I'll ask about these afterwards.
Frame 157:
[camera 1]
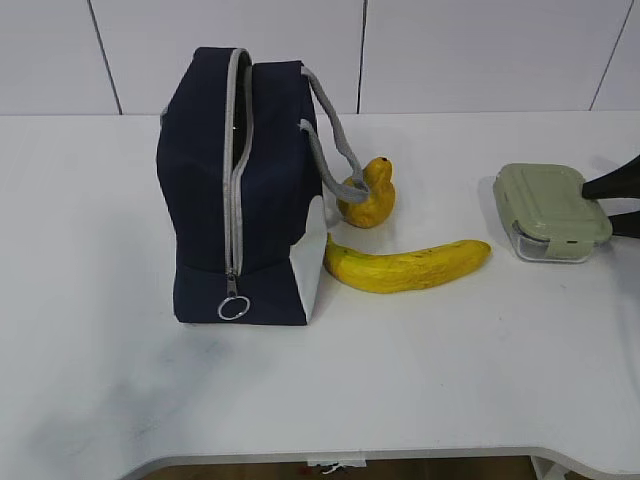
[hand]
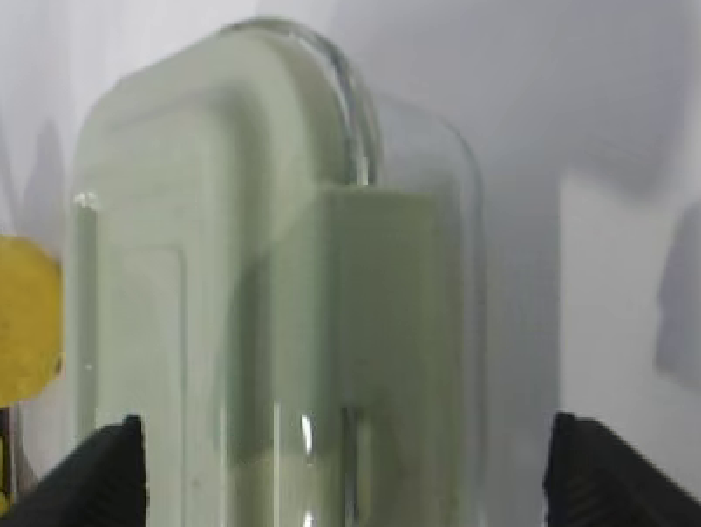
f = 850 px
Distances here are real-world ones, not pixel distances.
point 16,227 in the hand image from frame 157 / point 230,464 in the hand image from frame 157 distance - 31 cm
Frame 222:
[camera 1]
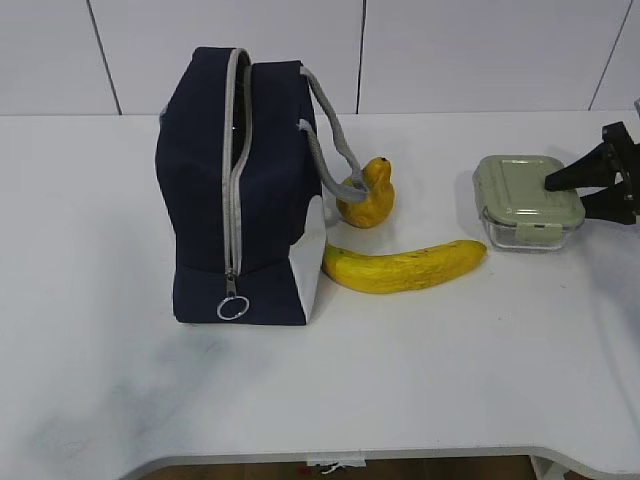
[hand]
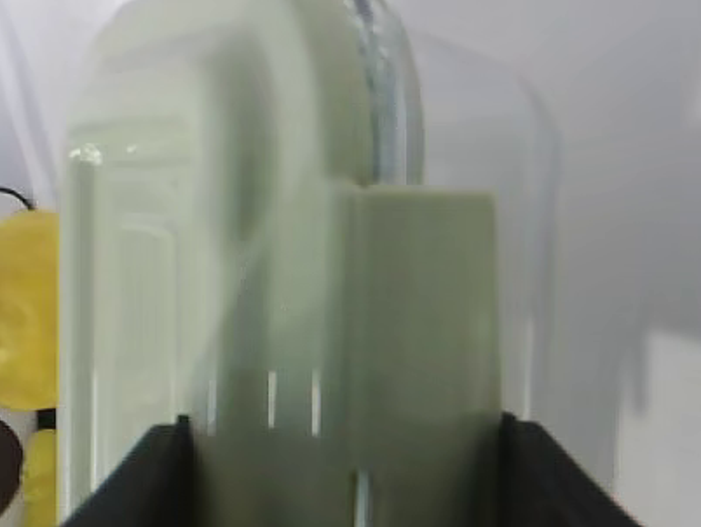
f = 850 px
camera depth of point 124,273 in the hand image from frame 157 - 17 cm
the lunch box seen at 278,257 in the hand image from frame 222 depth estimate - 10 cm
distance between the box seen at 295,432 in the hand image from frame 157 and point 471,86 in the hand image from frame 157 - 9 cm
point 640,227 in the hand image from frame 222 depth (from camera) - 15 cm
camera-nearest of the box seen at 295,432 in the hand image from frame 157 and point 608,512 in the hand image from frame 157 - Point 608,512 in the hand image from frame 157
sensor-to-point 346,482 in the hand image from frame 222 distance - 10 cm
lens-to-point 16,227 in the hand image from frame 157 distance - 41 cm
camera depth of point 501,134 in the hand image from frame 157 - 18 cm
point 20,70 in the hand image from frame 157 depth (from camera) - 40 cm
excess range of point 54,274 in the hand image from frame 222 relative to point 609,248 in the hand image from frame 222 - 13 cm
